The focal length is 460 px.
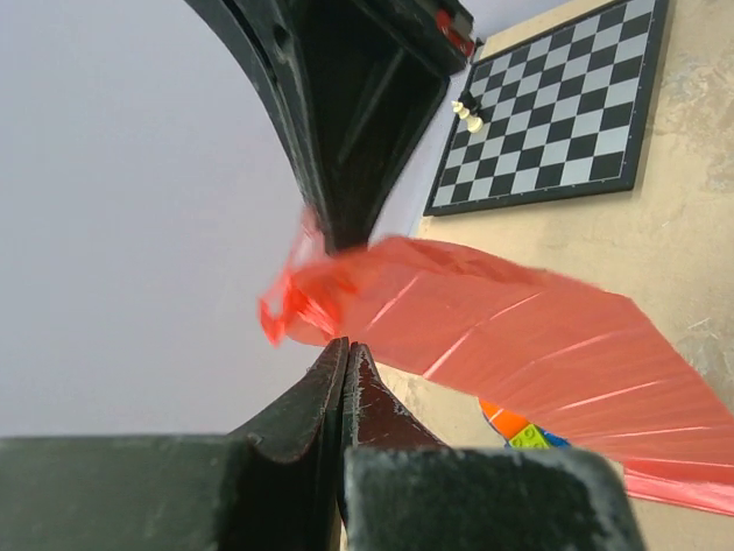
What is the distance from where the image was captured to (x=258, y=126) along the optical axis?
0.634m

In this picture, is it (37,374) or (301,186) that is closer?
(301,186)

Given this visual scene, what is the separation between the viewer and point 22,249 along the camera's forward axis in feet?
1.573

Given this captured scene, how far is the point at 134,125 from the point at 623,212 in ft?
1.893

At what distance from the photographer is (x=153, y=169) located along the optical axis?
55.6 centimetres

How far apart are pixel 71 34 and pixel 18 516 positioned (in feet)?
2.033

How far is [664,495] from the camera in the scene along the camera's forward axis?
370mm

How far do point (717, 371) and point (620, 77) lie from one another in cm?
37.9

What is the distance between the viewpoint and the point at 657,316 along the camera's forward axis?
433 millimetres

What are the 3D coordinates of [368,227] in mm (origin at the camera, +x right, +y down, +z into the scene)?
(1, -19, 178)

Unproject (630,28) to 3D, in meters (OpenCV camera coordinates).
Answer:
(0.345, -0.323, 0.584)

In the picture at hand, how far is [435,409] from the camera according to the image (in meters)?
0.578

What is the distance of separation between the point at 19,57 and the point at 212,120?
20.2 centimetres

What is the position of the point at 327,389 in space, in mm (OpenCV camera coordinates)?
(-9, 26, 102)

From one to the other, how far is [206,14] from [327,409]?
153mm

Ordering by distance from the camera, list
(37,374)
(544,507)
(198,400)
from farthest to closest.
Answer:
1. (198,400)
2. (37,374)
3. (544,507)

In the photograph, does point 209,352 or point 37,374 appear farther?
point 209,352

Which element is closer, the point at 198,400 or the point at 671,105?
the point at 671,105

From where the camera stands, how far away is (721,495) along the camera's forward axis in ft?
1.135

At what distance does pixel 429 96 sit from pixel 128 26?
0.517 meters

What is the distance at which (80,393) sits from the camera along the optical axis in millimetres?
519

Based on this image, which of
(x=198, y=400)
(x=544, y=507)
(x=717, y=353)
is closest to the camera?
(x=544, y=507)

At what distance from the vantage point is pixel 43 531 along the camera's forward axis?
3.0cm
